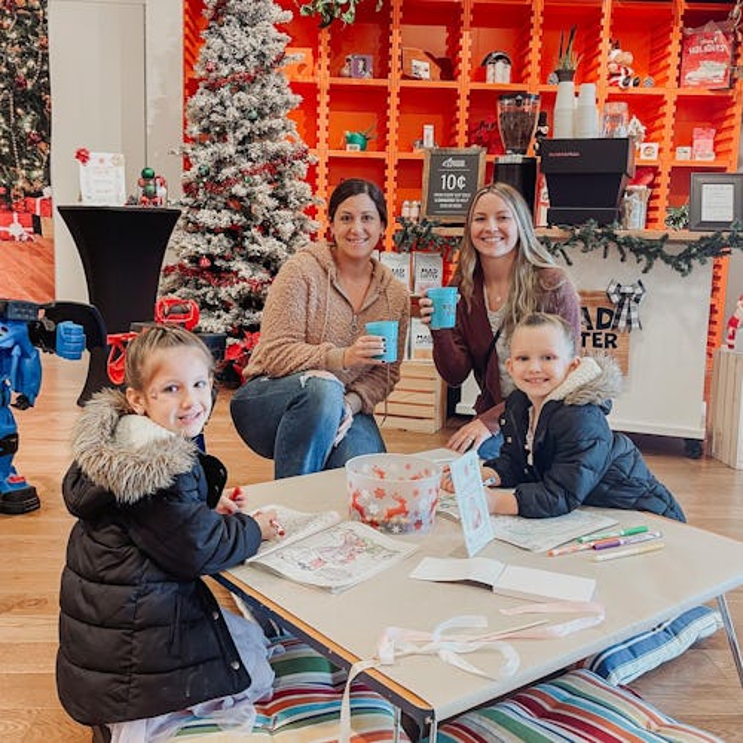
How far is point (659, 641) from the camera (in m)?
1.971
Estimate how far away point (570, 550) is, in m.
1.604
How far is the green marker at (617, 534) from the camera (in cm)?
169.5
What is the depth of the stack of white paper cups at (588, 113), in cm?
371.3
